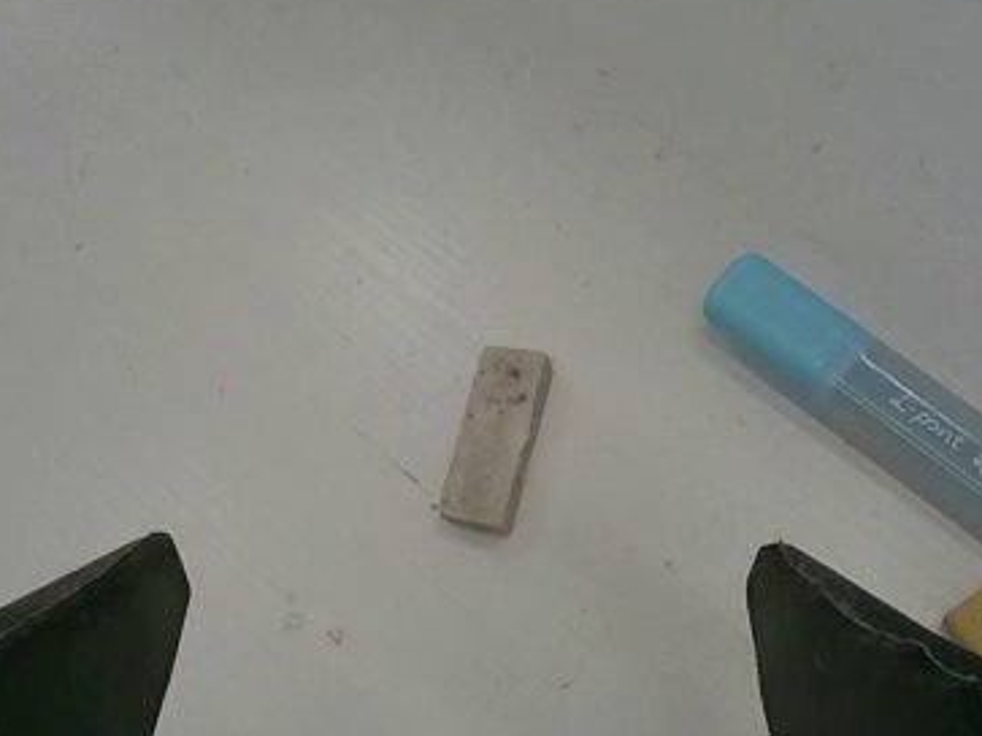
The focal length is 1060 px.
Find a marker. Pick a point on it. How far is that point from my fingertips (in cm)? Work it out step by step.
Where the fingertips would meet: pixel (464, 570), depth ≈ 14.9 cm
Marker: pixel (891, 409), depth ≈ 27.9 cm
Ahead = object depth - fingertip depth = 27.9 - 14.9 = 13.0 cm
Right of the fingertips ≈ 10.7 cm
Down from the fingertips ≈ -2.8 cm
Distance = sqrt(ahead^2 + right^2 + down^2) = sqrt(13.0^2 + 10.7^2 + (-2.8)^2) = 17.1 cm
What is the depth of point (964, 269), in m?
0.29
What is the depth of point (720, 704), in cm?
27.7
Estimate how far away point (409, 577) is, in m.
0.31
